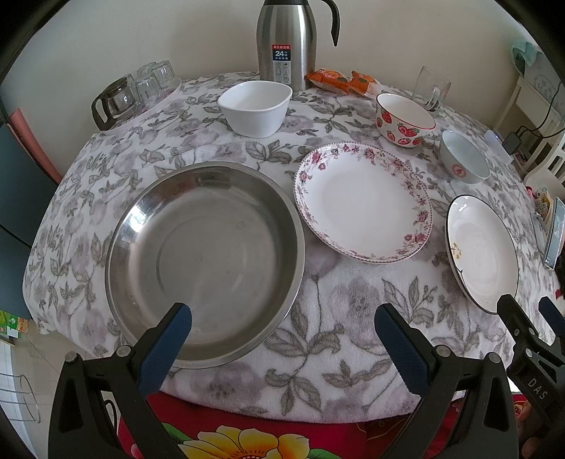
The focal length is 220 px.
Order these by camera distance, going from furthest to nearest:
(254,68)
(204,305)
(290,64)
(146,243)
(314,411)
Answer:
(254,68)
(290,64)
(146,243)
(204,305)
(314,411)

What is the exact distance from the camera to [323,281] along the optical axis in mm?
222

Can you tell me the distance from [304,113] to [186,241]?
301mm

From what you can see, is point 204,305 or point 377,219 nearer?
point 204,305

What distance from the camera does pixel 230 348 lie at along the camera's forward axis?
17.6 cm

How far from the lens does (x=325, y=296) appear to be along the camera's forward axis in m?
0.216

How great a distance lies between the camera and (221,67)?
1.505ft

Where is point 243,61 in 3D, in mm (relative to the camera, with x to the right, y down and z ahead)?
(-109, -510, 444)

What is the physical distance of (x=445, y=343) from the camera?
0.598ft

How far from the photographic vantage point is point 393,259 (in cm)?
20.1

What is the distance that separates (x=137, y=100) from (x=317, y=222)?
1.748 ft

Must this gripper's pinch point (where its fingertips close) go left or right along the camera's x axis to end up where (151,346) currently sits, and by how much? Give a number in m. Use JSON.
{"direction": "left", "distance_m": 0.051}

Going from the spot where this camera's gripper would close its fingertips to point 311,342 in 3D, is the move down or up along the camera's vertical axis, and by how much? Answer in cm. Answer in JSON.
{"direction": "down", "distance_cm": 6.3}

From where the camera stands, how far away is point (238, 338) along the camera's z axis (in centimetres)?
18.8

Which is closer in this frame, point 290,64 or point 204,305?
point 204,305

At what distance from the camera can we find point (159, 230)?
252 millimetres

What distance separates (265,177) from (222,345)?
184 mm

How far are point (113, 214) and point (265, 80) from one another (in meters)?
0.407

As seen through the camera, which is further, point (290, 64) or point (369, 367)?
point (290, 64)

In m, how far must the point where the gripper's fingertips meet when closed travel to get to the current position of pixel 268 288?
0.091

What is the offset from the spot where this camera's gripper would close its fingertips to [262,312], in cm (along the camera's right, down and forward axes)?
(-1.9, 3.3, 7.4)

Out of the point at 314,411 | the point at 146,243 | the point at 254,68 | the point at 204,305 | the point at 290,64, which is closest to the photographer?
the point at 314,411

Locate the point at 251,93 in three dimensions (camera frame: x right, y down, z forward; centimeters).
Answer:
(-5.3, -26.8, 31.9)

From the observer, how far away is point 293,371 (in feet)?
0.604

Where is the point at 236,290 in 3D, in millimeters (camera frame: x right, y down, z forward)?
(-48, 50, 220)

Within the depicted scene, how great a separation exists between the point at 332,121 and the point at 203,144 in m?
0.226

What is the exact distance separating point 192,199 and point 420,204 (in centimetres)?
30.3
